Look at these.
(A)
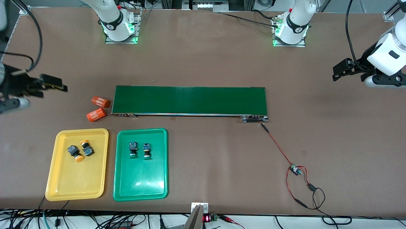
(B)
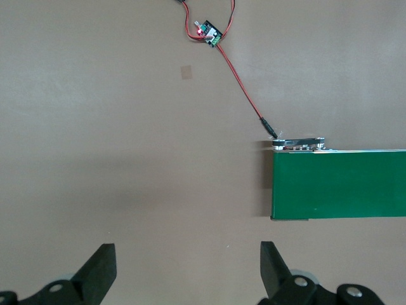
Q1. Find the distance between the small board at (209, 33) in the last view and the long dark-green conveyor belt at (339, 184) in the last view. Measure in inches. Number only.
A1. 17.0

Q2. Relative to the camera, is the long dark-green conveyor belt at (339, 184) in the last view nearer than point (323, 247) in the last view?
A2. Yes

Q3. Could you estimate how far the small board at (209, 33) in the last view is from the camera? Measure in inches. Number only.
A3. 21.0

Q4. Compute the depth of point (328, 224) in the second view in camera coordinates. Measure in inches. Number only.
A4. 24.2

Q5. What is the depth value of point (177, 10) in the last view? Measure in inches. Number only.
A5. 20.9

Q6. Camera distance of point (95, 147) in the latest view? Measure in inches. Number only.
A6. 23.0

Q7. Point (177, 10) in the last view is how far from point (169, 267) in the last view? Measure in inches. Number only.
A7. 24.3

